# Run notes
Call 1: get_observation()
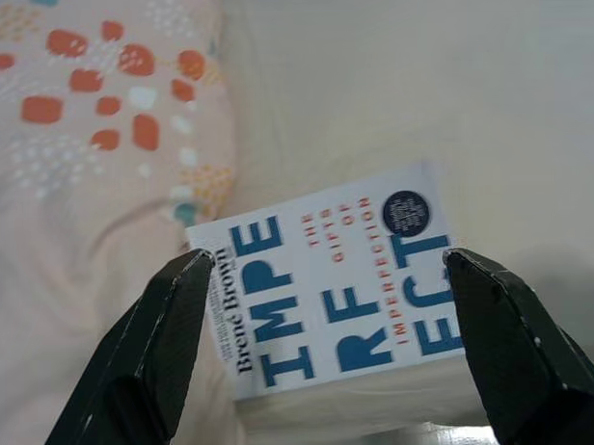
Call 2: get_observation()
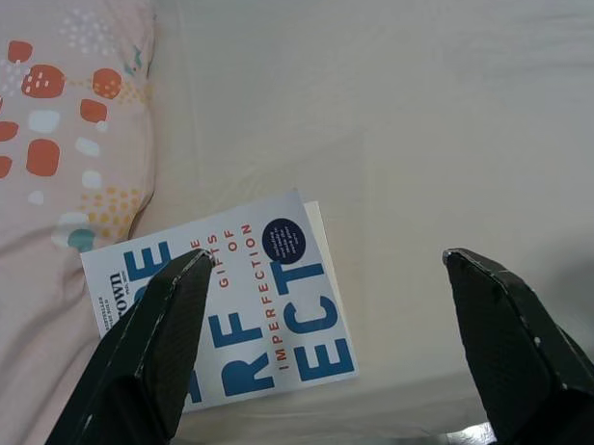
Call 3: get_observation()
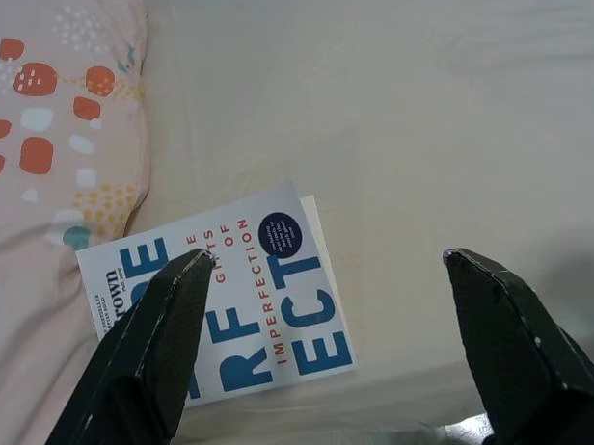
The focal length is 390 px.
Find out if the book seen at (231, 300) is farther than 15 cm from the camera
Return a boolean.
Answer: True
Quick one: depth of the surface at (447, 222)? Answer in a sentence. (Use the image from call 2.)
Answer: I'd estimate 31.9 cm.
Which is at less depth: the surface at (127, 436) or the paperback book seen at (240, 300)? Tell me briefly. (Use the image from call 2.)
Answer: The surface at (127, 436), by the look of it.
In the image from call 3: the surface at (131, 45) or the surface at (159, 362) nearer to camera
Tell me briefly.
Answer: The surface at (159, 362), I think.
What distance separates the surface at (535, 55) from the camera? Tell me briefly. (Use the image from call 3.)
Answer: 36.2 cm or so.
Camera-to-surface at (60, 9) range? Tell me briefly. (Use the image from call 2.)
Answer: 42.0 cm from the camera.
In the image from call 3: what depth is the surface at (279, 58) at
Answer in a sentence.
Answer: It's about 43.5 cm away.
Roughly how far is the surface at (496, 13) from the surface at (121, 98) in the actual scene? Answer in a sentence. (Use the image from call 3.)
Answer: I'd say 39.6 cm.
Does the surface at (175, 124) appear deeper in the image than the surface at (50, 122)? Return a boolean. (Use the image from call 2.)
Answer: True
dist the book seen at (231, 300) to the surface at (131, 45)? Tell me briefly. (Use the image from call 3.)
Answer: Close to 34.3 cm.
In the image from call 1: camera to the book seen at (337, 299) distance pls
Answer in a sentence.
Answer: It's about 30.4 cm away.
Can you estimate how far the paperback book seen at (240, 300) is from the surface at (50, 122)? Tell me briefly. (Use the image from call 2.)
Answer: About 23.8 cm apart.
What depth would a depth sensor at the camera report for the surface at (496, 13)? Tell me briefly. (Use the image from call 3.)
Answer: 39.4 cm.
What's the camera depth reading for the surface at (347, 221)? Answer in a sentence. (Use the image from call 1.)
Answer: That's 30.4 cm.
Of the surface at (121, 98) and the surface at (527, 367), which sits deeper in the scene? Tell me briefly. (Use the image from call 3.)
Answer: The surface at (121, 98), by depth.
